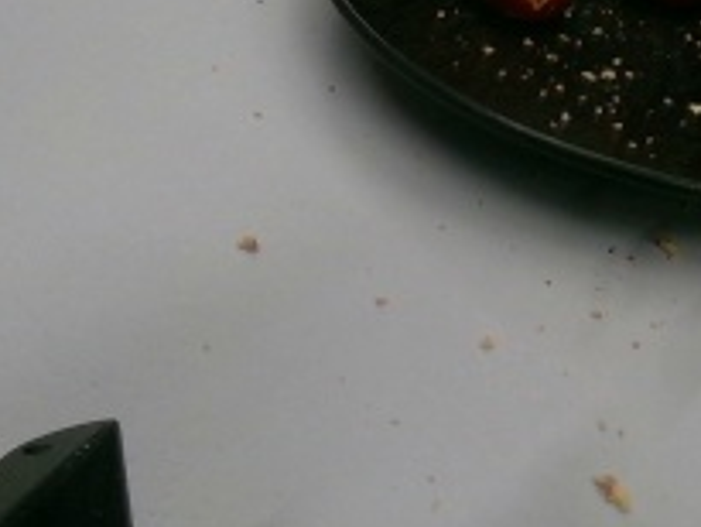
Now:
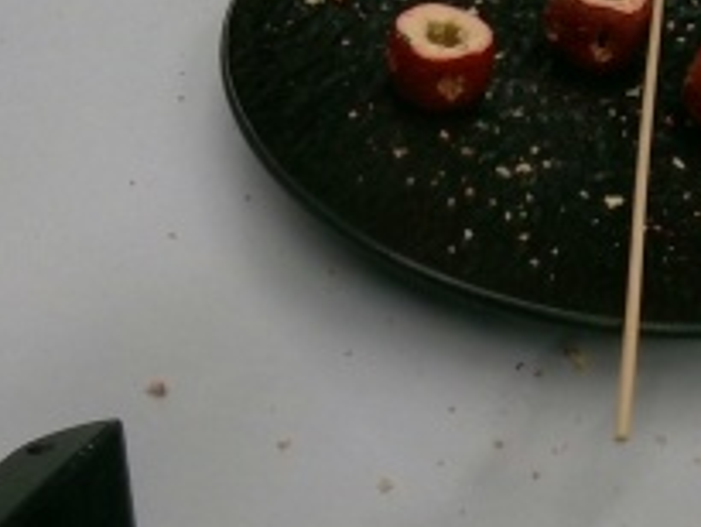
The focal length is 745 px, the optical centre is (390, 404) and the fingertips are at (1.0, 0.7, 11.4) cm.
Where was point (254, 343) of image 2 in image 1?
[346, 213]
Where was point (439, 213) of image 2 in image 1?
[533, 100]
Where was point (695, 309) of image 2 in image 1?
out of view
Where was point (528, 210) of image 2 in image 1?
[617, 108]
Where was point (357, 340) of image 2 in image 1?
[449, 216]
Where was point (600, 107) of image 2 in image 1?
[676, 33]
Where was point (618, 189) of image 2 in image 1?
out of view
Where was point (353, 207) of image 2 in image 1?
[454, 80]
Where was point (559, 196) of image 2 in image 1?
[644, 101]
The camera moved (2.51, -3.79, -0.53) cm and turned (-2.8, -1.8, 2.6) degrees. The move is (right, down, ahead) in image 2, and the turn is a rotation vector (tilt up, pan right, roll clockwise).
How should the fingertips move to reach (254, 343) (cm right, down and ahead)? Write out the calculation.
Match in image 1: (346, 213)
Lens distortion: small
Without the rotation = (346, 213) rotated by (2.8, 1.8, -2.6) degrees = (359, 176)
Shift in y = 176 - 343 = -167 px
Pixels from centre = 176 - 404 = -228 px
Depth = (focal length × move down - pixels from centre × move ahead) / shift = (745 × (-3.79) - (-228) × (-0.53)) / (-167) = (-2823.55 - 120.84) / (-167) = -2944.39 / (-167) = 17.6 cm
Right of the camera = (x - centre x) × depth / focal length = (254 - 390) × 17.6 / 745 = -3.2 cm
Down from the camera = (y - centre y) × depth / focal length = (343 - 404) × 17.6 / 745 = -1.4 cm
From the fingertips = (right, down, depth) - fingertips = (-3.2, -1.4, 17.6) - (1.0, 0.7, 11.4) = (-4.2, -2.1, 6.2) cm
If I closed now, would that point be between the fingertips? no
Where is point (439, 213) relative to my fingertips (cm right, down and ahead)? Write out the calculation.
Match in image 1: (533, 100)
Lens distortion: small
Without the rotation = (533, 100) rotated by (2.8, 1.8, -2.6) degrees = (546, 48)
Shift in y = 48 - 213 = -165 px
Pixels from centre = 48 - 404 = -356 px
Depth = (focal length × move down - pixels from centre × move ahead) / shift = (745 × (-3.79) - (-356) × (-0.53)) / (-165) = (-2823.55 - 188.68) / (-165) = -3012.23 / (-165) = 18.3 cm
Right of the camera = (x - centre x) × depth / focal length = (439 - 390) × 18.3 / 745 = 1.2 cm
Down from the camera = (y - centre y) × depth / focal length = (213 - 404) × 18.3 / 745 = -4.7 cm
From the fingertips = (right, down, depth) - fingertips = (1.2, -4.7, 18.3) - (1.0, 0.7, 11.4) = (0.2, -5.4, 6.9) cm
If I closed now, would that point be between the fingertips? no
